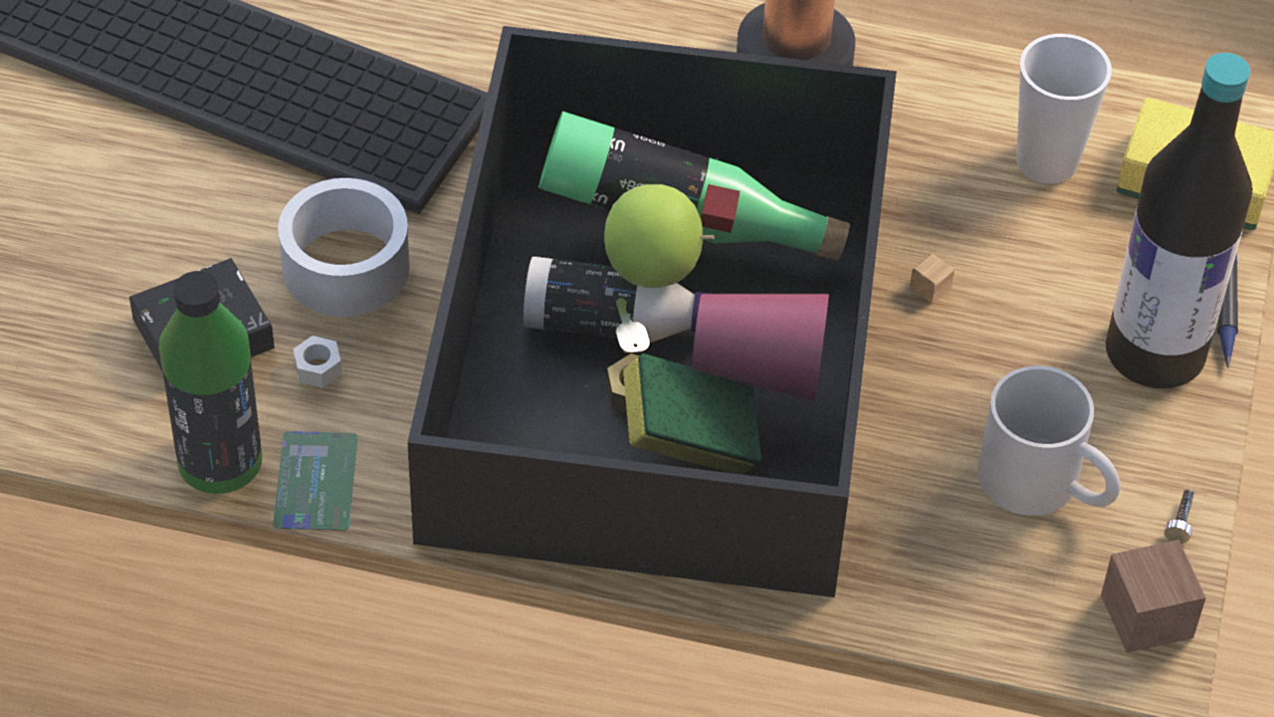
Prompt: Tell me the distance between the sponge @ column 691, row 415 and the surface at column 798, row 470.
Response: 0.3 feet

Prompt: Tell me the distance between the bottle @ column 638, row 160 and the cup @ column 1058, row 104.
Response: 1.1 feet

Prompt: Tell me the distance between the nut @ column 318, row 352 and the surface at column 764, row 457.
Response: 1.1 feet

